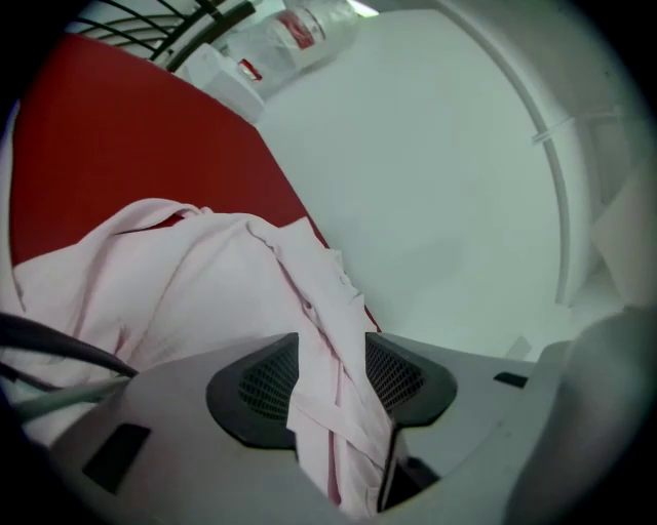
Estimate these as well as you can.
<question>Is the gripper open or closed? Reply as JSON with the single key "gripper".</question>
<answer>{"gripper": "open"}</answer>
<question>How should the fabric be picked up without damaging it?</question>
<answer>Pinch a fold gently and lift it slowly so the fabric doesn't snag or stretch.</answer>
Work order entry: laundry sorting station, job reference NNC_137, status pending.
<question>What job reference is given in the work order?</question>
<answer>NNC_137</answer>
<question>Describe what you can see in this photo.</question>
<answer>A crumpled pale pink cloth lies across a flat red surface, with part of it reaching between the gripper's two dark pads. A clear container with red and white markings and some dark curved bars are at the top. A large plain white surface fills much of the right side.</answer>
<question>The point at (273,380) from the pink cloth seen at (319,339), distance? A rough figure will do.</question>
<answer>The distance is about 17 centimetres.</answer>
